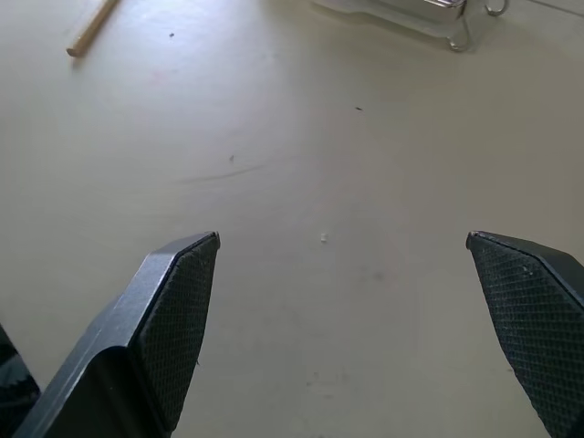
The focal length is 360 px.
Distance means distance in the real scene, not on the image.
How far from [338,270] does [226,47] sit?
0.189 m

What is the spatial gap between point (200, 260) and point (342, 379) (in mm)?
80

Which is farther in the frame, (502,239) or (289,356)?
(289,356)

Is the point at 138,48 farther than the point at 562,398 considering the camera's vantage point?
Yes

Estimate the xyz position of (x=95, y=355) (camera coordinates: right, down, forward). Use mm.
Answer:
(-30, 22, 57)

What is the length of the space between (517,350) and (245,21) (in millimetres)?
281

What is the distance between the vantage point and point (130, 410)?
0.061m

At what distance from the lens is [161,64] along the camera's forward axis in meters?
0.255

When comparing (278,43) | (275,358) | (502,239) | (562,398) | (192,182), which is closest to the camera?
(562,398)

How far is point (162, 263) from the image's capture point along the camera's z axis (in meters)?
0.077

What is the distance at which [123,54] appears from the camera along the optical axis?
0.265m

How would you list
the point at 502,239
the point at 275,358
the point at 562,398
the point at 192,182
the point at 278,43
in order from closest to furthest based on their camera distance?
the point at 562,398, the point at 502,239, the point at 275,358, the point at 192,182, the point at 278,43

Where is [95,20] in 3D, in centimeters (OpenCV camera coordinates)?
(-15.7, -16.3, 29.2)

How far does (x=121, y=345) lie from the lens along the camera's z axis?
0.058 metres

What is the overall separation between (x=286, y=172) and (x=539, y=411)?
0.481 feet

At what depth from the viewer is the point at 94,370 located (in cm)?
5.6

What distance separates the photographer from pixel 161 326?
0.065m

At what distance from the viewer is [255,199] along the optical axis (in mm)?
186

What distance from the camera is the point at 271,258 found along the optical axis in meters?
0.165

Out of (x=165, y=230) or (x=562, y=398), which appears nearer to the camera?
(x=562, y=398)

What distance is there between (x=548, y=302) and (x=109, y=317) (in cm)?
8.4

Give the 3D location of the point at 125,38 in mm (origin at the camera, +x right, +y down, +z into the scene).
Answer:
(-125, -140, 276)

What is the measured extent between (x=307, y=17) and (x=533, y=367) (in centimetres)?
27.2
